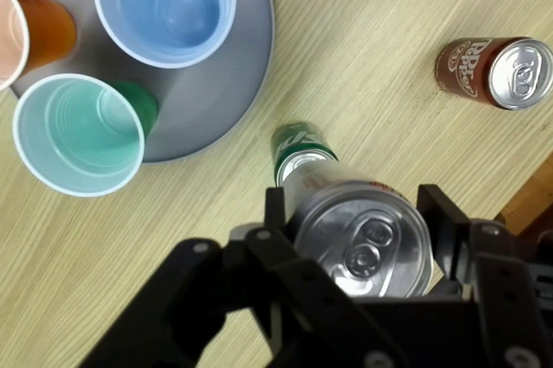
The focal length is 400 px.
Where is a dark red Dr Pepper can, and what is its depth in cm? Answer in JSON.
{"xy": [498, 72], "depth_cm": 31.1}
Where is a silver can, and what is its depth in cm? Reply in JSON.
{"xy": [359, 226], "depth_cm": 14.7}
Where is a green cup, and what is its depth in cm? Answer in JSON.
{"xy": [85, 117], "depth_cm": 35.5}
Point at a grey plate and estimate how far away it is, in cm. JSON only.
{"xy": [205, 92], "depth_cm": 40.6}
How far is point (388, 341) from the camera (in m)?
0.07
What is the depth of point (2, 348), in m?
0.49
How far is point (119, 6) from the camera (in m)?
0.28
